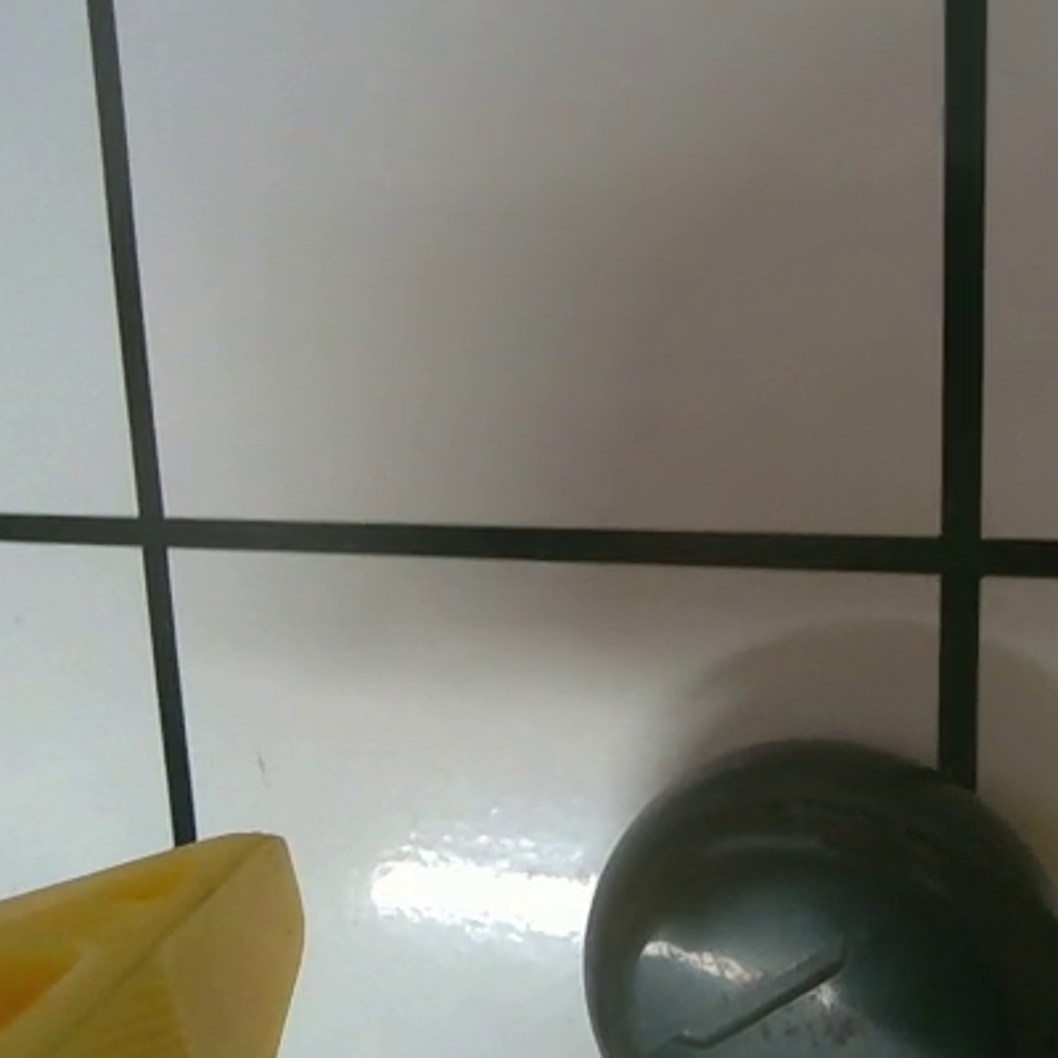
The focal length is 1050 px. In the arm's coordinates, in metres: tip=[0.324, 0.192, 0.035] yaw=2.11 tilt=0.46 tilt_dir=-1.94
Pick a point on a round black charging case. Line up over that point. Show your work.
Round black charging case: at (837, 942)
Going straight down, the gripper lands at: (712, 838)
Gap right in the picture ≈ 0.013 m
Gap up in the picture ≈ -0.008 m
Picture right, in the arm's axes = (cos(yaw), sin(yaw)) = (cos(2.11), sin(2.11)) = (-0.513, 0.858)
Picture up, in the arm's axes = (-sin(yaw), cos(yaw)) = (-0.858, -0.513)
Move = gap right · picture right + gap up · picture up = 0.013 · (-0.513, 0.858) + (-0.008) · (-0.858, -0.513) = (0.000, 0.015) m
Goal = tip + move = (0.324, 0.192) + (0.000, 0.015) = (0.324, 0.207) m
Length of the move = √(0.000² + 0.015²) = 0.015 m
Lined up before the move (within 0.02 m)? 0.015 < 0.02, so yes
